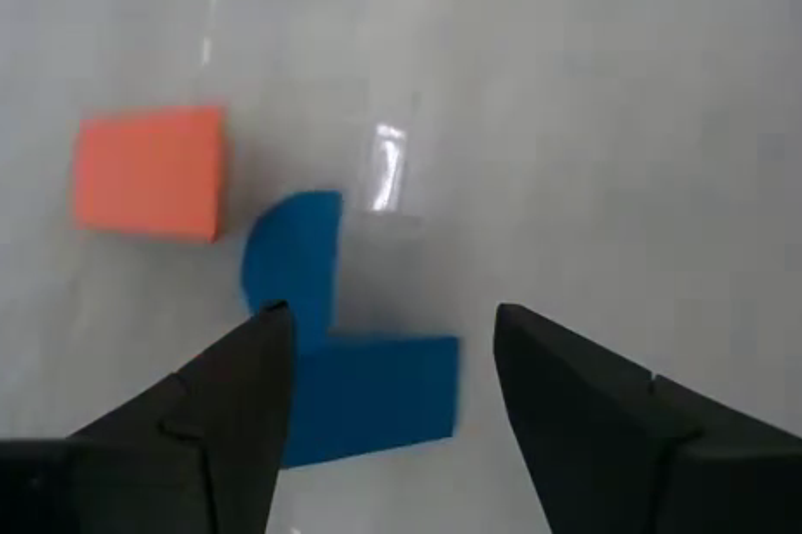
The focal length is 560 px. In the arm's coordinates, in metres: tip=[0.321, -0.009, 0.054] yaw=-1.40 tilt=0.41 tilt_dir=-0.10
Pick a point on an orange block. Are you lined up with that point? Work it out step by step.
Orange block: at (149, 171)
Spot straight below the gripper: (362, 303)
Error right in the picture ≈ -0.053 m
Error up in the picture ≈ 0.034 m
Picture right, in the arm's axes = (cos(yaw), sin(yaw)) = (cos(-1.40), sin(-1.40)) = (0.170, -0.985)
Picture up, in the arm's axes = (-sin(yaw), cos(yaw)) = (0.985, 0.170)
Move = error right × picture right + error up × picture up = -0.053 × (0.170, -0.985) + 0.034 × (0.985, 0.170) = (0.024, 0.058) m
New position = tip + move = (0.321, -0.009) + (0.024, 0.058) = (0.345, 0.049) m
Length of the move = √(0.024² + 0.058²) = 0.063 m
Lined up (within 0.02 m)? 0.063 ≥ 0.02, so no
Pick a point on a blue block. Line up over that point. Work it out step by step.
Blue block: at (369, 396)
Spot straight below the gripper: (362, 303)
Error right in the picture ≈ 0.000 m
Error up in the picture ≈ -0.023 m
Picture right, in the arm's axes = (cos(yaw), sin(yaw)) = (cos(-1.40), sin(-1.40)) = (0.170, -0.985)
Picture up, in the arm's axes = (-sin(yaw), cos(yaw)) = (0.985, 0.170)
Move = error right × picture right + error up × picture up = 0.000 × (0.170, -0.985) + (-0.023) × (0.985, 0.170) = (-0.023, -0.004) m
New position = tip + move = (0.321, -0.009) + (-0.023, -0.004) = (0.298, -0.013) m
Length of the move = √((-0.023)² + (-0.004)²) = 0.023 m
Already lined up (within 0.02 m)? 0.023 ≥ 0.02, so no
